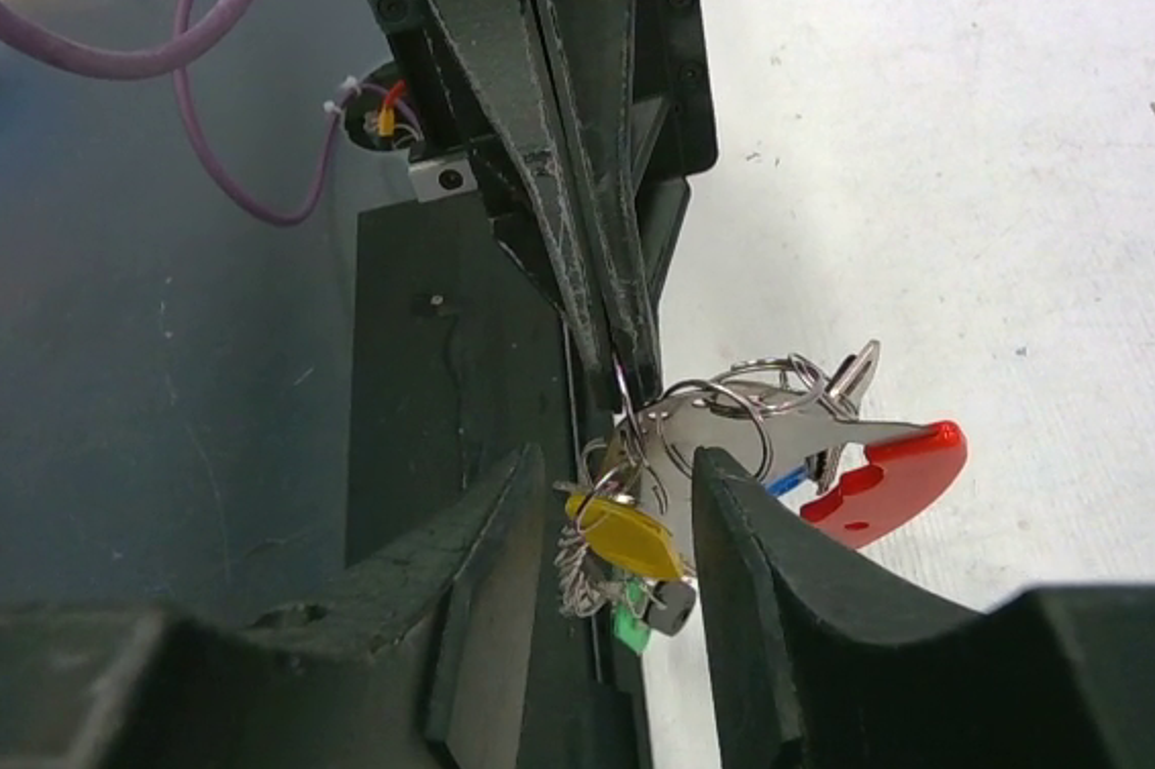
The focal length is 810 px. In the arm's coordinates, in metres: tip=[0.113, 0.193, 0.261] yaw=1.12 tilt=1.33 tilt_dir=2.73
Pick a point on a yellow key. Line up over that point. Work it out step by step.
Yellow key: pixel (623, 537)
Where the gripper would land: (635, 499)
Error right in the image ~ -0.004 m
Error up in the image ~ -0.005 m
Image right, in the arm's axes = (cos(yaw), sin(yaw)) = (cos(1.12), sin(1.12)) = (0.436, 0.900)
Image up, in the arm's axes = (-sin(yaw), cos(yaw)) = (-0.900, 0.436)
Move = error right * image right + error up * image up = -0.004 * (0.436, 0.900) + (-0.005) * (-0.900, 0.436) = (0.003, -0.006) m
New position = tip + move = (0.113, 0.193) + (0.003, -0.006) = (0.116, 0.187) m
Length of the move = sqrt(0.003**2 + (-0.006)**2) = 0.007 m
Lined up to begin with (within 0.02 m)? 0.007 < 0.02, so yes
